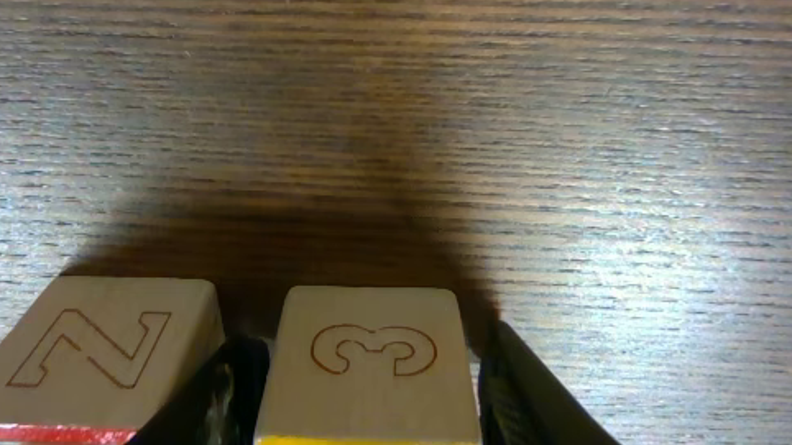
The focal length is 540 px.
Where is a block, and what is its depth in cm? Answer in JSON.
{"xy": [370, 403], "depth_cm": 7.3}
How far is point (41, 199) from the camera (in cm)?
8.8
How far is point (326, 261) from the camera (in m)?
0.09
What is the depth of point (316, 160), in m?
0.08
